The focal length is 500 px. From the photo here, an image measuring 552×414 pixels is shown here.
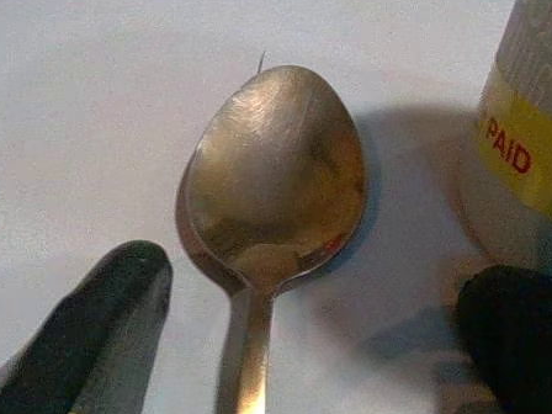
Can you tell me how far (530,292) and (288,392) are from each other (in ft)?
0.15

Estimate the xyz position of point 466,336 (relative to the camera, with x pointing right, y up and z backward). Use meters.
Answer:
(0.037, -0.025, -0.096)

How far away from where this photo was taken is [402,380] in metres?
0.09

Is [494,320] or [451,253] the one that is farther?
[451,253]

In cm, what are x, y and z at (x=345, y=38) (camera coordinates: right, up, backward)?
(2.2, 5.3, -16.2)

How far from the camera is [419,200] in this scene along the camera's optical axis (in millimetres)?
121

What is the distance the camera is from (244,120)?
11.8 cm

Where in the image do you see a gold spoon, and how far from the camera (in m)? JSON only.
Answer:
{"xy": [276, 178], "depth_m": 0.111}

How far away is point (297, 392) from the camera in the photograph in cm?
9.2

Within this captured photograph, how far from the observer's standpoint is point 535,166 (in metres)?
0.09

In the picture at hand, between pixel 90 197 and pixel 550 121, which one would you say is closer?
pixel 550 121

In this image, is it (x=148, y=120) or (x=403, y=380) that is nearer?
(x=403, y=380)

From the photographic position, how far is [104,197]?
0.12 meters

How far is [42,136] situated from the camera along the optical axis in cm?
13.6

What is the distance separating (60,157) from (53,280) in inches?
1.49

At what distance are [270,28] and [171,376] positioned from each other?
4.56 inches

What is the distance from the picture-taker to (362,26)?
0.17 m

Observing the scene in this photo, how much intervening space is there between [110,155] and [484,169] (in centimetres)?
9.0
